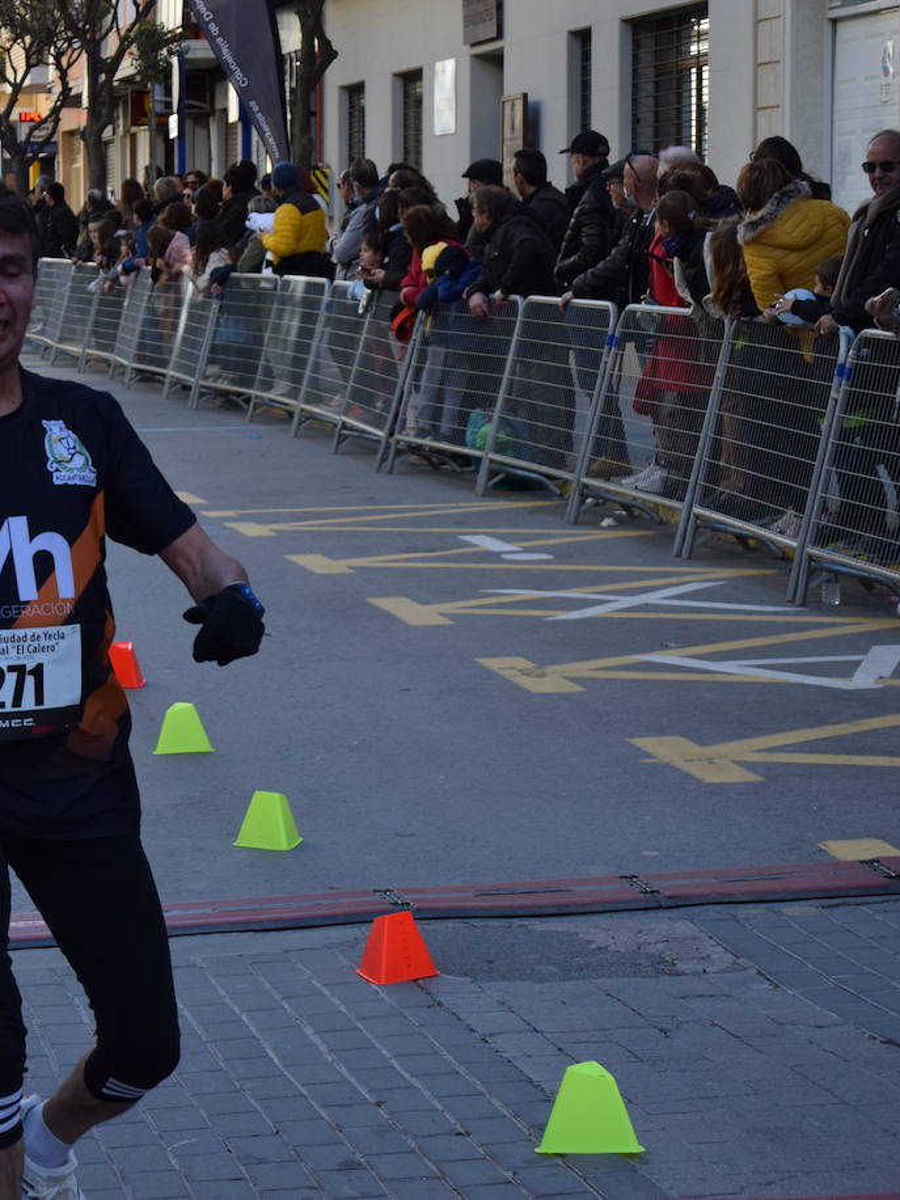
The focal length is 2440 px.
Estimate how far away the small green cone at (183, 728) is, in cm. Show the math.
Edges: (155, 747), (213, 747)
Real span ≈ 19.0 cm
Span in the image = 213 − 155 = 58 px
Distance from the camera = focal length × real span / span in the image = 2440 × 19.0 / 58 = 799.3 cm
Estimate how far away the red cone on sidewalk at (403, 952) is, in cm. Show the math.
Edges: (357, 971), (438, 971)
Real span ≈ 18.3 cm
Span in the image = 438 − 357 = 81 px
Distance from the camera = focal length × real span / span in the image = 2440 × 18.3 / 81 = 551.3 cm
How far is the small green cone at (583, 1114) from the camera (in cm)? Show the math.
Edges: (535, 1149), (644, 1150)
Real span ≈ 19.7 cm
Span in the image = √((644 − 535)² + (1150 − 1149)²) = 109 px
Distance from the camera = focal length × real span / span in the image = 2440 × 19.7 / 109 = 441.0 cm
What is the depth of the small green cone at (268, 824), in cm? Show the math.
Edges: (234, 841), (302, 841)
Real span ≈ 18.7 cm
Span in the image = 302 − 234 = 68 px
Distance from the camera = focal length × real span / span in the image = 2440 × 18.7 / 68 = 671.0 cm
